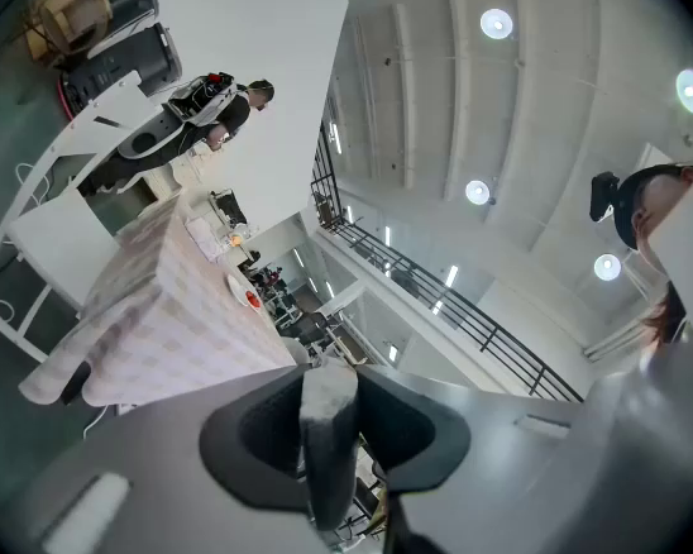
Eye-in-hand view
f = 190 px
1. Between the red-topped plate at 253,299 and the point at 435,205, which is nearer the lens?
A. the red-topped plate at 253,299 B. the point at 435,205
A
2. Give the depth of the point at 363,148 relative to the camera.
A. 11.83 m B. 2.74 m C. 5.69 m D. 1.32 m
C
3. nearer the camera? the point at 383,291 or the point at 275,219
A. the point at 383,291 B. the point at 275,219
B
